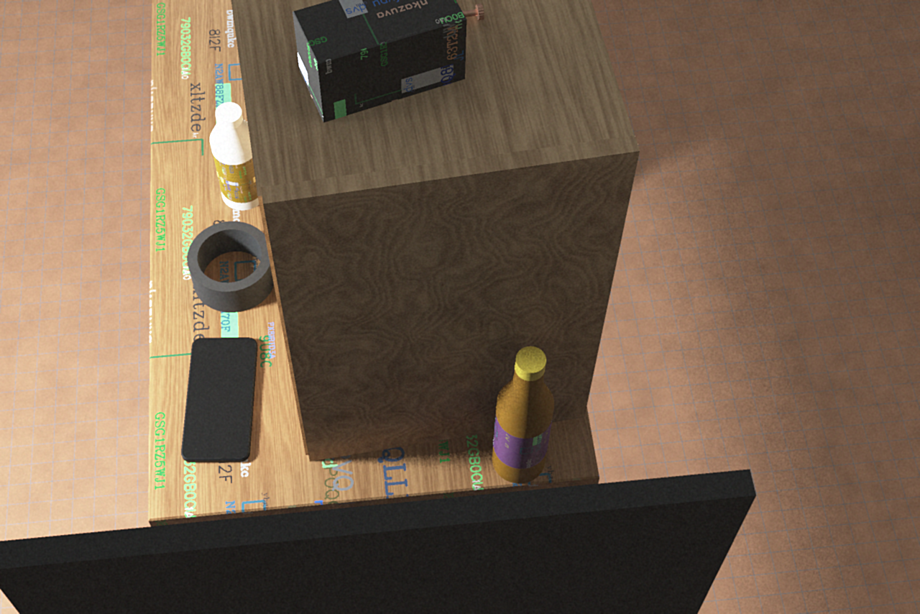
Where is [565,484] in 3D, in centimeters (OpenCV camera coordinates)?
(11.9, 20.0, 155.2)

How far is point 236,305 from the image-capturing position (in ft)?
5.373

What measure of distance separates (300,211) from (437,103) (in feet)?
0.501

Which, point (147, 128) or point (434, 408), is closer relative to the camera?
point (434, 408)

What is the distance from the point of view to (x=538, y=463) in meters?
1.511

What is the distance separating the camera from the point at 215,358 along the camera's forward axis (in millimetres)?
1607

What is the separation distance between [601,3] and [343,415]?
1892mm

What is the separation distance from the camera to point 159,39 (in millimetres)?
1872

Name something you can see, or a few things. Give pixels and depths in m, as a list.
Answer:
- phone [220, 400]: 1.579 m

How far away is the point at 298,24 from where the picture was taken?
3.704ft

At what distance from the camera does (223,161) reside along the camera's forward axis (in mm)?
1646

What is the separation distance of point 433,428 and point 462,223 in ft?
1.293

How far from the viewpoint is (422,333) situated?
53.31 inches

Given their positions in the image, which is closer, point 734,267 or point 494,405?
point 494,405

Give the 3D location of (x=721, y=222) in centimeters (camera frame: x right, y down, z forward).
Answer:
(53.5, -17.3, 281.6)

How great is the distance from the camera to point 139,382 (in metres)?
2.602

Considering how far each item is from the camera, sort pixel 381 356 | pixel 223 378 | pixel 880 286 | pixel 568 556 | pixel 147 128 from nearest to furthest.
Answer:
pixel 568 556 < pixel 381 356 < pixel 223 378 < pixel 880 286 < pixel 147 128

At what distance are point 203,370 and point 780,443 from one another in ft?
4.341
